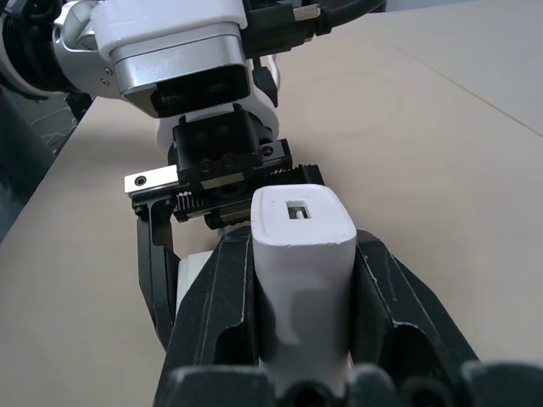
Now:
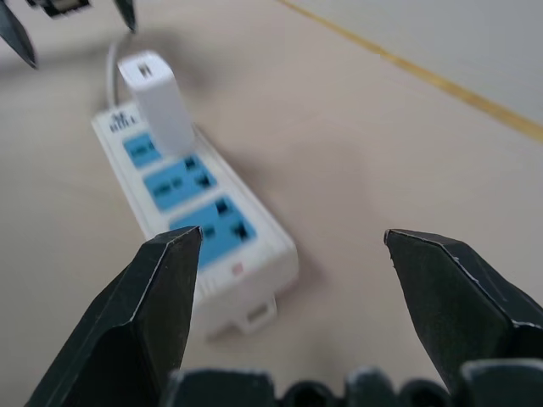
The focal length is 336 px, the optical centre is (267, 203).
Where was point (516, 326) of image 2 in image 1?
on the gripper
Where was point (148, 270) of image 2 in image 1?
on the gripper
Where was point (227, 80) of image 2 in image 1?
[392, 204]
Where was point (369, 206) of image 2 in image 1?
out of view
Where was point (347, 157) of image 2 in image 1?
out of view
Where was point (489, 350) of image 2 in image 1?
on the gripper
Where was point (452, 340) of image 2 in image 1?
on the gripper
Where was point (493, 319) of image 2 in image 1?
on the gripper
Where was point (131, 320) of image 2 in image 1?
on the gripper
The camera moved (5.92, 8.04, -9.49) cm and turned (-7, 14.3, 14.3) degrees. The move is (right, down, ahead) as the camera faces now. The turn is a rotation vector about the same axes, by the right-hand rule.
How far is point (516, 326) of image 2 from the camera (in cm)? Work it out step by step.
Match in image 1: it moves with the camera, so can't triangulate
Estimated depth ≈ 5.8 cm
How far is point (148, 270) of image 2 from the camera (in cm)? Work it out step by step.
Match in image 1: it moves with the camera, so can't triangulate
Estimated depth ≈ 6.8 cm
